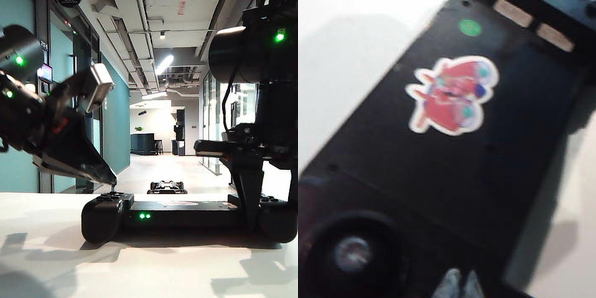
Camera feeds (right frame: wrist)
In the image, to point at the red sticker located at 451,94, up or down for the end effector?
up
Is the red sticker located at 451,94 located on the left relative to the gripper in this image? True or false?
true
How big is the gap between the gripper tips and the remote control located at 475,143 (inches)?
3 inches
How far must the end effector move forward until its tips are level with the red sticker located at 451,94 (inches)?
3 inches
